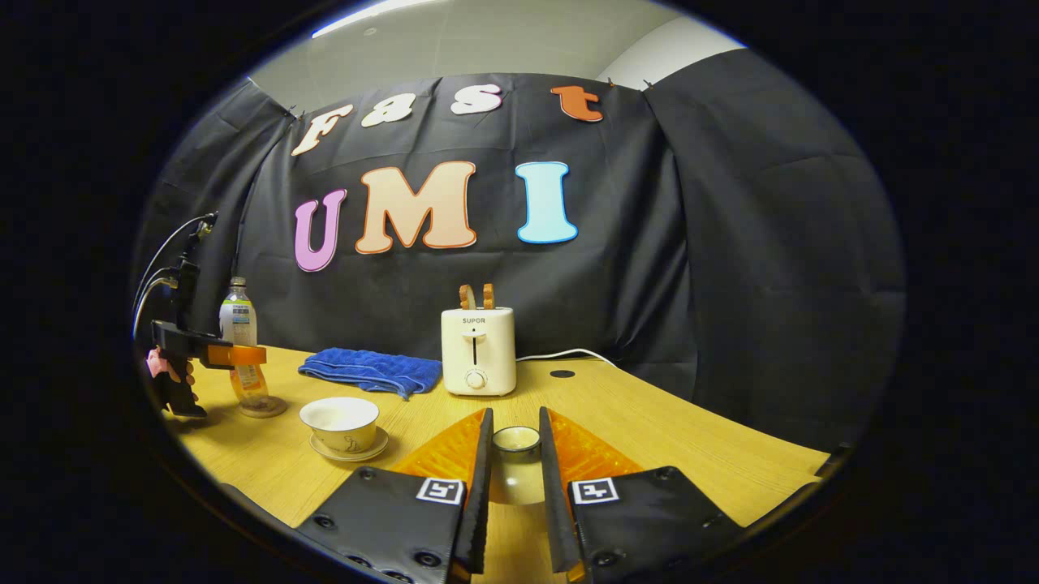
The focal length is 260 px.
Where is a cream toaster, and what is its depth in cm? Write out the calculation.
Pixel: (479, 350)
Opposite edges: (442, 353), (514, 351)
Size in pixels = sqrt((514 - 442)^2 + (353 - 351)^2) = 72 px
Actual size ≈ 12.9 cm
Depth = focal length * actual size / size in pixels = 260 * 12.9 / 72 = 46.6 cm
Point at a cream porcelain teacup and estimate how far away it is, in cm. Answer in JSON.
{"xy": [341, 422], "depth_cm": 20.7}
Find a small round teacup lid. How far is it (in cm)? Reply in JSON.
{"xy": [516, 454], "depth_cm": 10.3}
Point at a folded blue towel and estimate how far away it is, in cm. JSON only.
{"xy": [369, 369], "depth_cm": 46.2}
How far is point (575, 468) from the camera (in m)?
0.075
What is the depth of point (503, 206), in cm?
73.8
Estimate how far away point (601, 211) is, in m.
0.709
